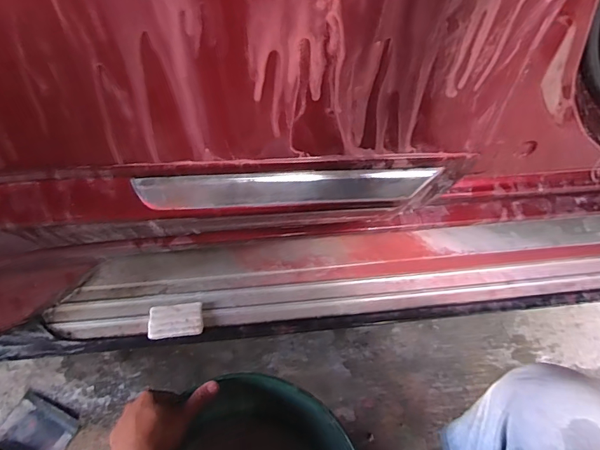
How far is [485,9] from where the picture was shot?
1.041ft

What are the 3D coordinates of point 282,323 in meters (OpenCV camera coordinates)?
(-0.028, 0.144, 0.616)

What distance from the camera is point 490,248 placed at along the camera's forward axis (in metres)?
0.737

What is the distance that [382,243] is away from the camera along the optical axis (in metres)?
0.724

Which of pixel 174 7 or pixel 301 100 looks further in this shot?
pixel 301 100

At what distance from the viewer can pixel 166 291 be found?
629 mm

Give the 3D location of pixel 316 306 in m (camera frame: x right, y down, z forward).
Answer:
(0.023, 0.123, 0.643)

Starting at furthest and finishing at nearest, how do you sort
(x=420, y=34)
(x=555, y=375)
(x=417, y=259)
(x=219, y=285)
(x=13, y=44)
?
1. (x=417, y=259)
2. (x=219, y=285)
3. (x=555, y=375)
4. (x=420, y=34)
5. (x=13, y=44)

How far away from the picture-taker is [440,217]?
58.3cm

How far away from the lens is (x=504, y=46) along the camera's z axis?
13.74 inches

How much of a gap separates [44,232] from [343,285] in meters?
0.429

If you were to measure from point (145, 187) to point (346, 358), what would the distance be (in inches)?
28.11

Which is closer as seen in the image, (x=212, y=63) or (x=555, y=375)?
(x=212, y=63)

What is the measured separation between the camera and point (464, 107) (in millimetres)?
389

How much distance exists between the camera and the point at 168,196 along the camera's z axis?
1.256 feet

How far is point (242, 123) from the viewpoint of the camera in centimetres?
35.8

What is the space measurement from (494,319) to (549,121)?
0.655m

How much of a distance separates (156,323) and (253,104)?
1.248 feet

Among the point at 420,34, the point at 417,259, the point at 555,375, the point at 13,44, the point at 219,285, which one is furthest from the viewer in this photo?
the point at 417,259

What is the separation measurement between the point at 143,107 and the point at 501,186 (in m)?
0.482

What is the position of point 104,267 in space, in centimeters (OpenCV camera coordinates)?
(-30.7, 6.7, 63.4)

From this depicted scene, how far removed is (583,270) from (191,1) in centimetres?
74.0

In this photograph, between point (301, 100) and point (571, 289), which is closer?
point (301, 100)
